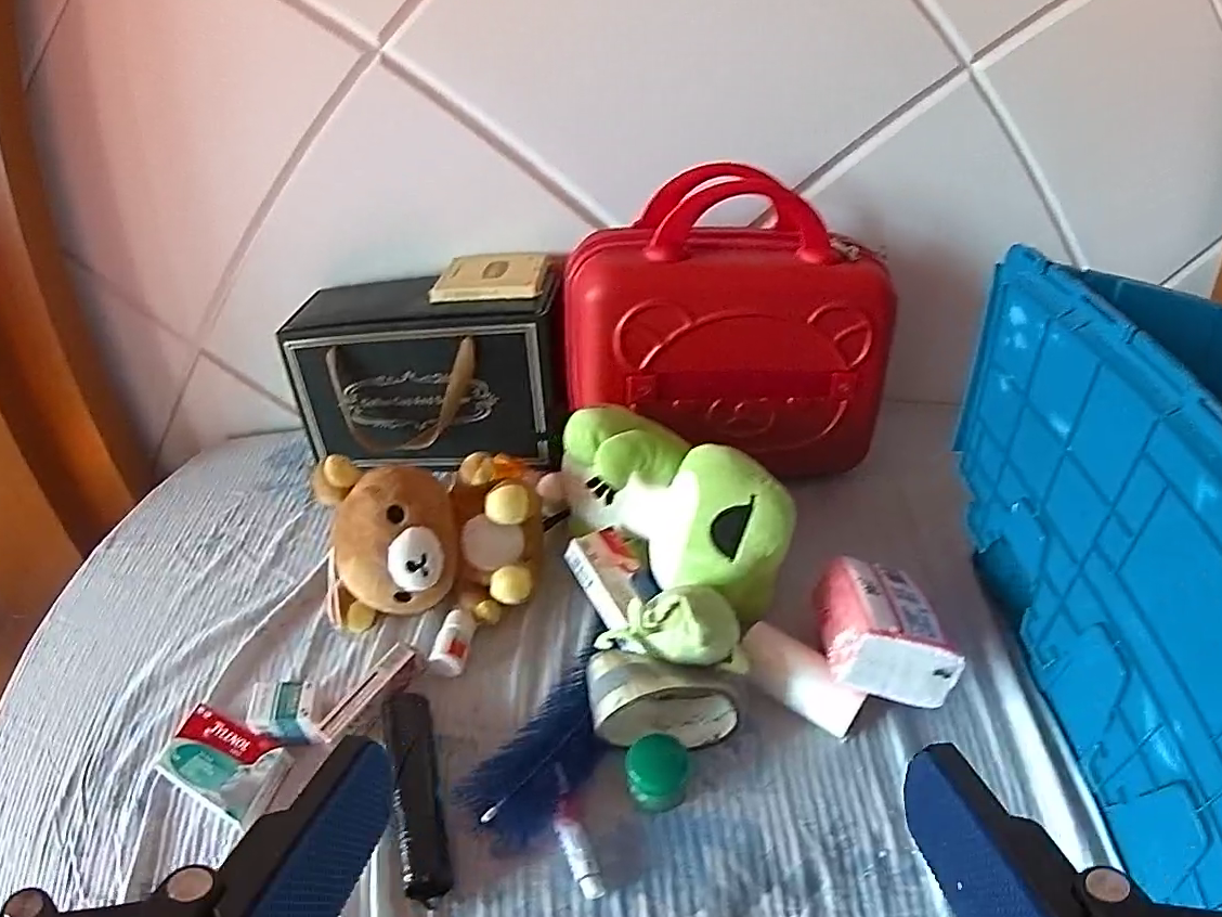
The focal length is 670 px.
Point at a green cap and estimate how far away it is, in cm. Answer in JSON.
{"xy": [657, 771], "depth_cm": 40.7}
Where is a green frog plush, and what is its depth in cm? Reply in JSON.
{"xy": [700, 508], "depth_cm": 45.8}
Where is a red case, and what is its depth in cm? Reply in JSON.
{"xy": [730, 369], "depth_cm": 55.5}
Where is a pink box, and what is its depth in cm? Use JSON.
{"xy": [883, 634], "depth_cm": 41.7}
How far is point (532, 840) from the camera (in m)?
0.41
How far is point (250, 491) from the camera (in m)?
0.67
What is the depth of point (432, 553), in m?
0.48
